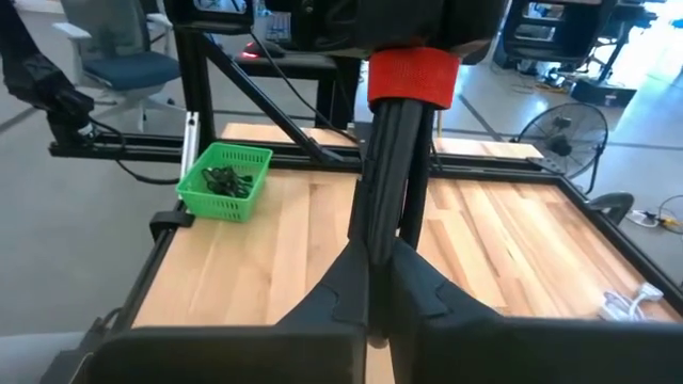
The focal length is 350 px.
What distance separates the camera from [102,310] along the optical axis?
4.220 feet

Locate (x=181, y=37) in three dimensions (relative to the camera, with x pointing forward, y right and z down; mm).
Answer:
(526, -240, -240)

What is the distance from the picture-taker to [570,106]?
2117 mm

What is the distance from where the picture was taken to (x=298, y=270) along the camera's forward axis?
48.2 centimetres

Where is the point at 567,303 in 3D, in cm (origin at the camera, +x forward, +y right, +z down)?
(48.0, 32.1, 15.3)

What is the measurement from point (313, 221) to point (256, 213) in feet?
0.308

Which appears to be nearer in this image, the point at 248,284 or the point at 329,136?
the point at 248,284

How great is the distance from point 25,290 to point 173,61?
172.3cm

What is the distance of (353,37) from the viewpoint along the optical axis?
10.5cm

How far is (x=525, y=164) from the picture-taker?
769mm

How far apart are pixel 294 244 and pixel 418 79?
0.453 metres

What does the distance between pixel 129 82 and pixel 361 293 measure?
8.569ft

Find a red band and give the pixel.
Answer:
(412, 73)

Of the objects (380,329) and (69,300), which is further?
(69,300)

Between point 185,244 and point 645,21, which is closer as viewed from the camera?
point 185,244

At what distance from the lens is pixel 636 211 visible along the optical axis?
222.7 cm

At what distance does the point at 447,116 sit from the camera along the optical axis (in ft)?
10.902

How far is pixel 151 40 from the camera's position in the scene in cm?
258.2
